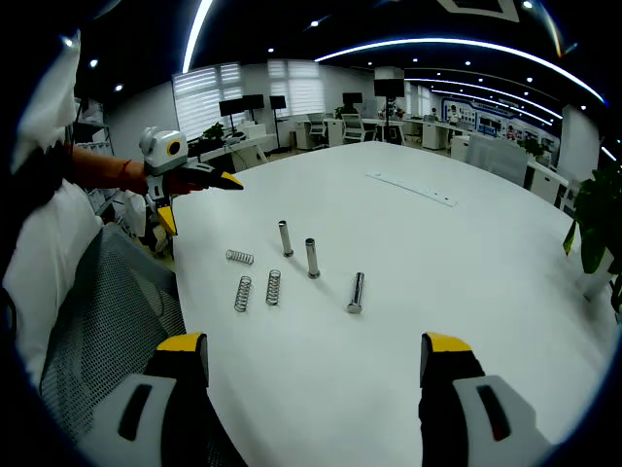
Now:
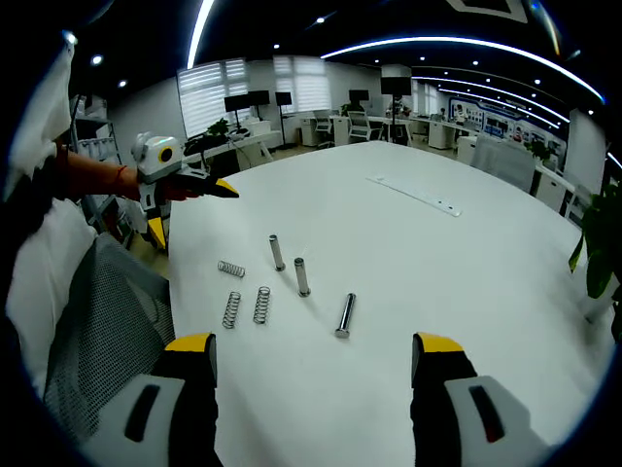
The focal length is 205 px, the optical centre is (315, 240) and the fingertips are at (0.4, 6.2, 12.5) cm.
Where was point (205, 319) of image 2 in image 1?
[216, 304]
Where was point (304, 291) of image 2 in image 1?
[314, 273]
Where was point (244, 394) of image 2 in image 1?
[258, 376]
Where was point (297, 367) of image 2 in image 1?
[312, 344]
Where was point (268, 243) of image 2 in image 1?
[277, 229]
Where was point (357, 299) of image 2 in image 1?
[366, 278]
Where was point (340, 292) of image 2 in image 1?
[349, 273]
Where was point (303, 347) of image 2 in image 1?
[317, 325]
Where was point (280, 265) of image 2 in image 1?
[288, 251]
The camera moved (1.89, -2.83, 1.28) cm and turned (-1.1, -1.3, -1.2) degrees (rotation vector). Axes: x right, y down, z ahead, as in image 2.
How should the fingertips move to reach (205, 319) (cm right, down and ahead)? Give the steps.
Same point in image 1: (216, 304)
Lens distortion: too large to triangulate
Estimated depth ≈ 24.0 cm
Right of the camera ≈ -15.2 cm
Down from the camera ≈ 11.0 cm
Offset = (right, down, depth) − fingertips = (-15.2, 11.0, 24.0) − (0.4, 6.2, 12.5) = (-15.6, 4.8, 11.5) cm
Between the fingers? no
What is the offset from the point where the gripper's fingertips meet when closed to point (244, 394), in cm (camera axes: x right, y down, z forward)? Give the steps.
Same point in image 1: (258, 376)
Lens distortion: too large to triangulate
Estimated depth ≈ 16.1 cm
Right of the camera ≈ -7.4 cm
Down from the camera ≈ 16.2 cm
Offset = (right, down, depth) − fingertips = (-7.4, 16.2, 16.1) − (0.4, 6.2, 12.5) = (-7.8, 10.0, 3.6) cm
Between the fingers? no
